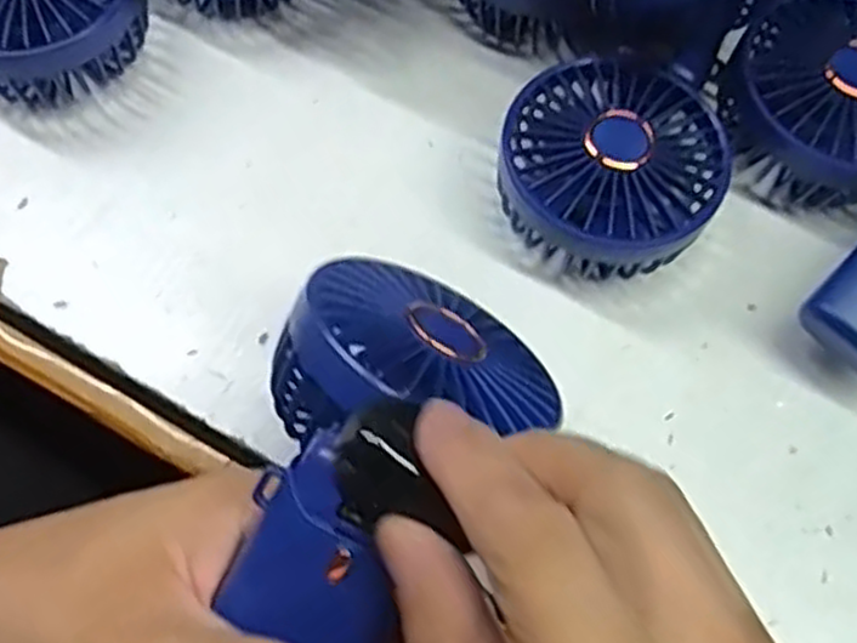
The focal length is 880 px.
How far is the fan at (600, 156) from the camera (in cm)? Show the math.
Opposite edges: (497, 169), (731, 169)
True span ≈ 9.3 cm
Span in the image = 731 - 497 = 234 px
Depth = focal length · true span / span in the image = 880 · 9.3 / 234 = 35.0 cm
